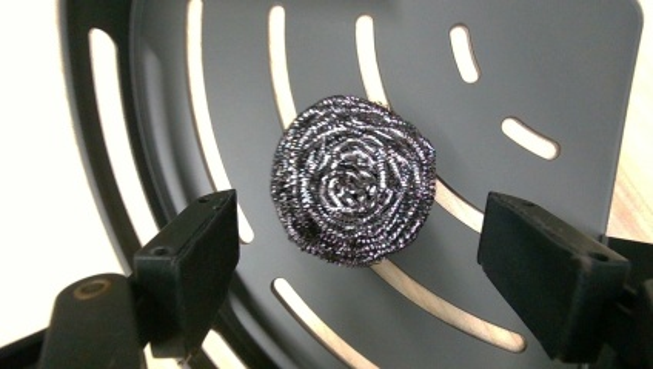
Do you know how wide the round steel scourer at column 351, row 188 is? Approximately 0.058 m
